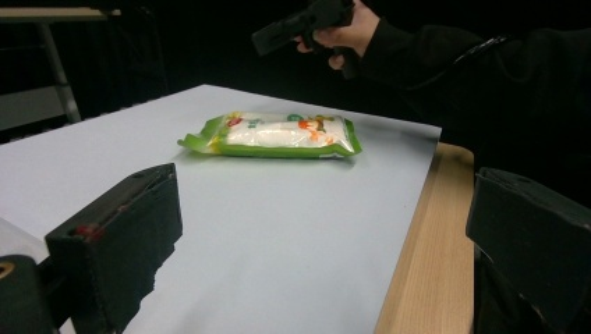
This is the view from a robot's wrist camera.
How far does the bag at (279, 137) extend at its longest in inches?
8.1 inches
